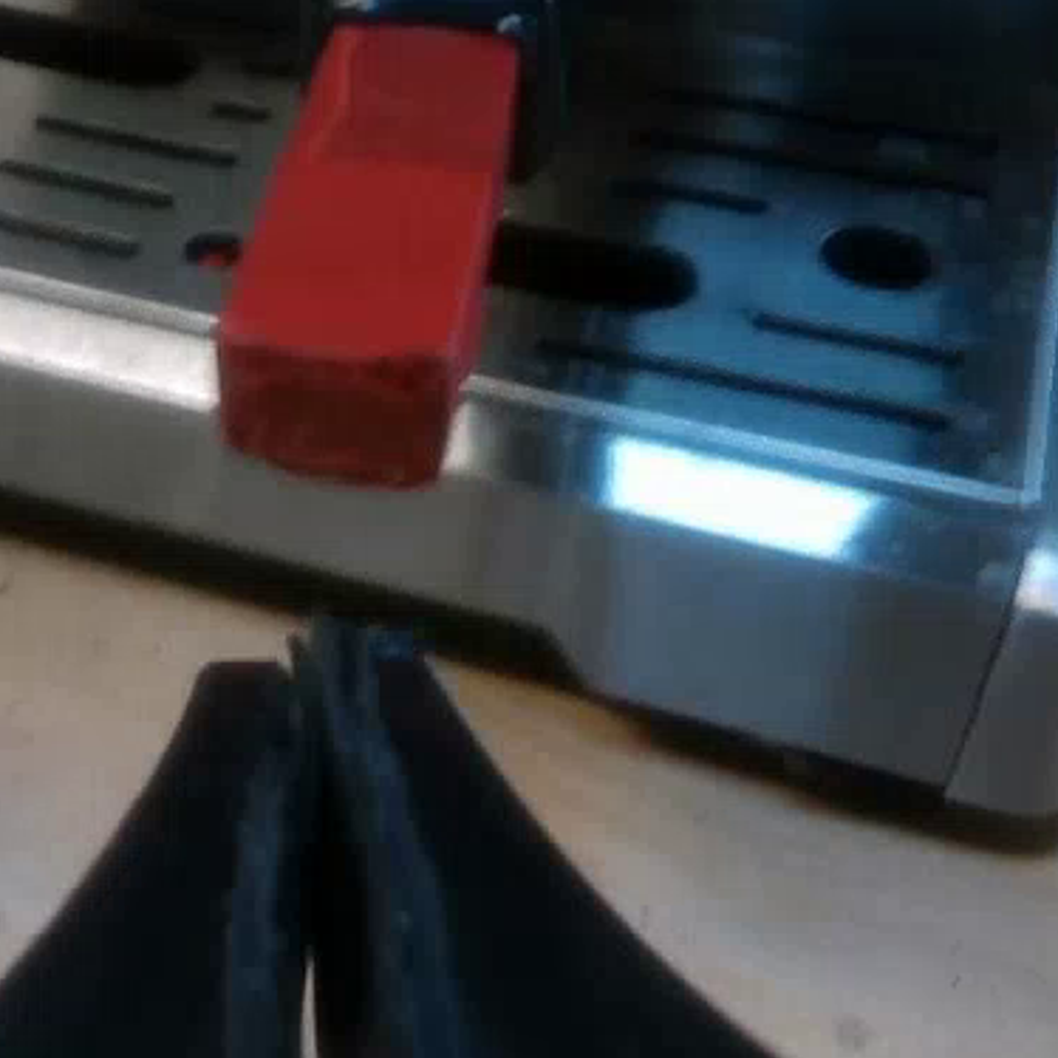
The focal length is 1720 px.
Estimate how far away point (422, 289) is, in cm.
14.8
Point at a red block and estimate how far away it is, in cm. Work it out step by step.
Pixel: (355, 306)
Endpoints: (256, 230), (484, 270)
Span in pixels = √((484 - 256)² + (270 - 230)²) = 231 px
Physical span ≈ 2.1 cm
Depth = focal length · physical span / span in pixels = 1720 · 2.1 / 231 = 15.6 cm
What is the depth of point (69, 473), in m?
0.304
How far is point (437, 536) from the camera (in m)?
0.281
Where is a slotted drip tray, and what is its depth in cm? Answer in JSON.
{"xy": [759, 247], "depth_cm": 30.2}
